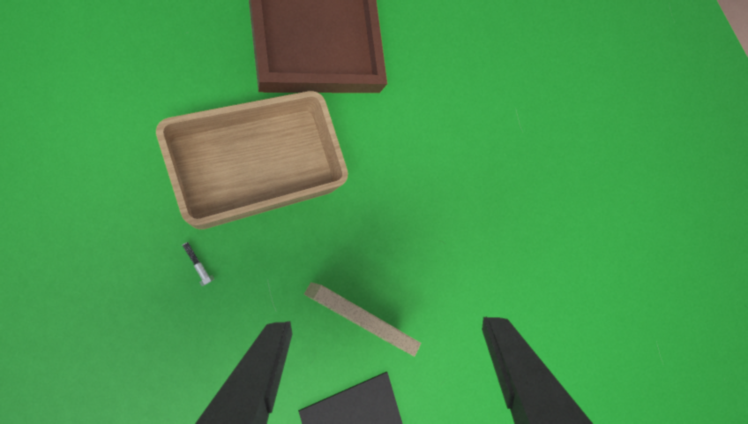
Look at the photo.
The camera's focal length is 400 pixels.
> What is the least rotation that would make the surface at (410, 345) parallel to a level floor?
0°.
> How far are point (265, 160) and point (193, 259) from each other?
2.6 inches.
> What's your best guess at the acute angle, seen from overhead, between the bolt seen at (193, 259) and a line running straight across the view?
59°.
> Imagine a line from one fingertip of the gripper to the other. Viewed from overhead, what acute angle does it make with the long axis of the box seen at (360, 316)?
32°.
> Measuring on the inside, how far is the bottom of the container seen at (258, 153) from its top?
0.9 inches.
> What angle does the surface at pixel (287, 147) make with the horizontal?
0°.
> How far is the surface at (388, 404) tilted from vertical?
90°.
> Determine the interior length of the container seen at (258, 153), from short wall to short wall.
3.2 inches.
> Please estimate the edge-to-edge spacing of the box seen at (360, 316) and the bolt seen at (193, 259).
2.0 inches.
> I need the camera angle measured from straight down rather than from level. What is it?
20°.
